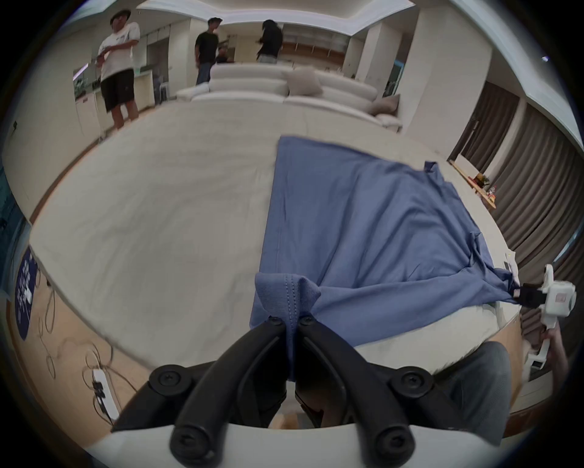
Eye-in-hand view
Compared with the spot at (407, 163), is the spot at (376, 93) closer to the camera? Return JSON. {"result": false}
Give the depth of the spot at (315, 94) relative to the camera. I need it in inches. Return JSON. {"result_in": 66.8}
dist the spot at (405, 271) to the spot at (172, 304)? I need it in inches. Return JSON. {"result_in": 11.8}
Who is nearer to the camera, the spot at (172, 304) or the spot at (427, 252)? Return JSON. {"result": "spot at (172, 304)"}
